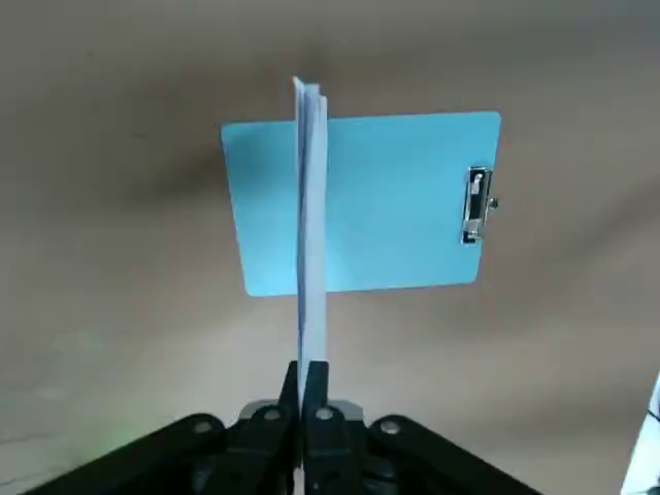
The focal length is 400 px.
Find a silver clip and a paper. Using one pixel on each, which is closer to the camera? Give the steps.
Silver clip: at (480, 203), depth ≈ 49.0 cm
Paper: at (310, 103), depth ≈ 15.9 cm
Comparison: 15.9 < 49.0
Answer: paper
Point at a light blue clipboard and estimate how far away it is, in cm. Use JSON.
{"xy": [397, 169], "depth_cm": 46.6}
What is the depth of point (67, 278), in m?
0.506
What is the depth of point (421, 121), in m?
0.442
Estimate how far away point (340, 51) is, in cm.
40.5
